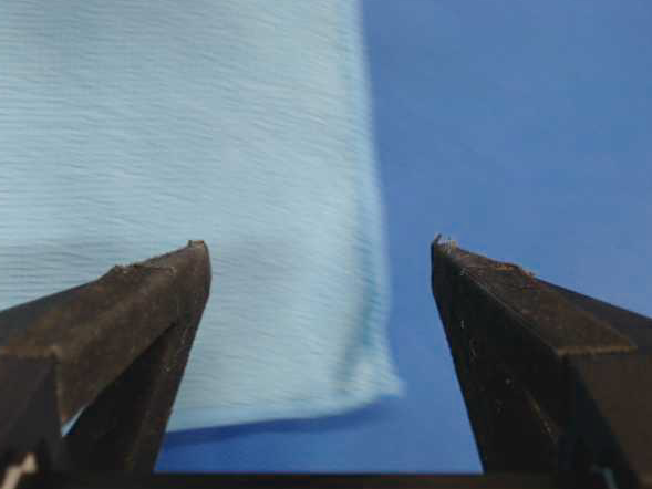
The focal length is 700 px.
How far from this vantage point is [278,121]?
0.652ft

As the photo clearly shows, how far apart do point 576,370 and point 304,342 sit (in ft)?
0.379

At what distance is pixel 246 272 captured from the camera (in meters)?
0.192

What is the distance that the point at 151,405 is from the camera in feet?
0.410

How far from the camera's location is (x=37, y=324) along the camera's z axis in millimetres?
92

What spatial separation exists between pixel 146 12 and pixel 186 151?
0.040 meters

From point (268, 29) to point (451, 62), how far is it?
5.7 cm

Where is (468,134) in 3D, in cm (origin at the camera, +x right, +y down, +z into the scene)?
(4.3, -3.4, 21.4)

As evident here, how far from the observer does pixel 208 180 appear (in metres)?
0.192

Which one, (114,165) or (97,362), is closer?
(97,362)

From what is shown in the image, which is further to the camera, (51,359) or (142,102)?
(142,102)

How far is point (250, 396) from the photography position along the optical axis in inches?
7.37

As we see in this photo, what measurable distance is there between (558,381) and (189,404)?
4.62 inches

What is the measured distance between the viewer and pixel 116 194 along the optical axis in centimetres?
18.5

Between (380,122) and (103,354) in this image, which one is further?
(380,122)

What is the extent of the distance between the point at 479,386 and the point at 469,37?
0.126 m

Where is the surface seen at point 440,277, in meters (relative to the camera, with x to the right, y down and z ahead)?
(0.024, 0.007, 0.149)

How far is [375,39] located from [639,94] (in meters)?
0.093

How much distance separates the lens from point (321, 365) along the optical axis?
0.634 ft

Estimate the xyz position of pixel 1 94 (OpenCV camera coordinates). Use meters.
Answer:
(-0.084, -0.039, 0.180)

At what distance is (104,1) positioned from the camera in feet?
0.620
